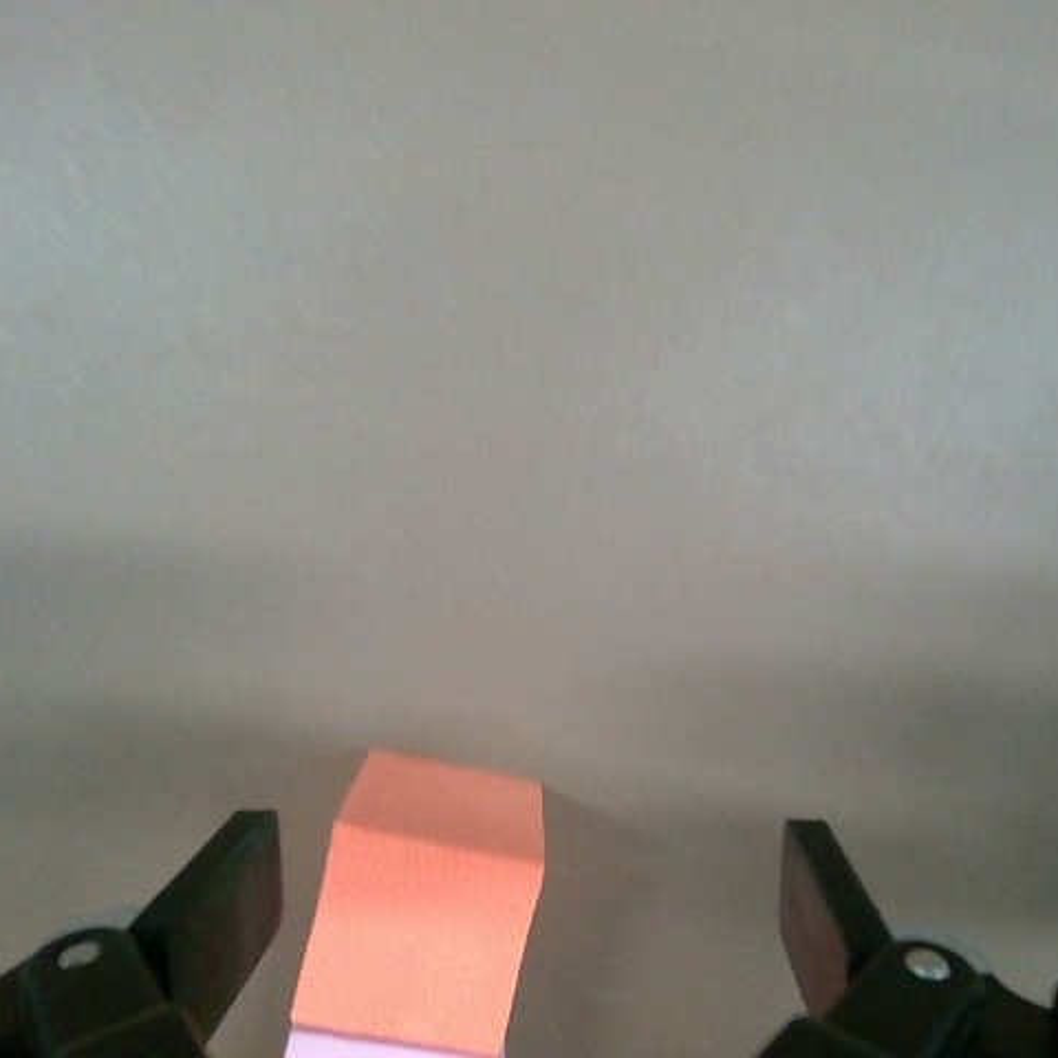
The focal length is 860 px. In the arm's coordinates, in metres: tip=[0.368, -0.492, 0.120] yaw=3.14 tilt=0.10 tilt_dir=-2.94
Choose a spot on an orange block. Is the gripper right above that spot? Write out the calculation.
Orange block: at (435, 869)
Where the gripper would land: (520, 696)
Offset right in the image ~ -0.025 m
Offset up in the image ~ -0.032 m
Image right, in the arm's axes = (cos(yaw), sin(yaw)) = (cos(3.14), sin(3.14)) = (-1.000, 0.002)
Image up, in the arm's axes = (-sin(yaw), cos(yaw)) = (-0.002, -1.000)
Move = offset right * image right + offset up * image up = -0.025 * (-1.000, 0.002) + (-0.032) * (-0.002, -1.000) = (0.025, 0.032) m
Target = tip + move = (0.368, -0.492) + (0.025, 0.032) = (0.393, -0.460) m
Length of the move = sqrt(0.025**2 + 0.032**2) = 0.041 m
Lined up (within 0.02 m)? 0.041 >= 0.02, so no
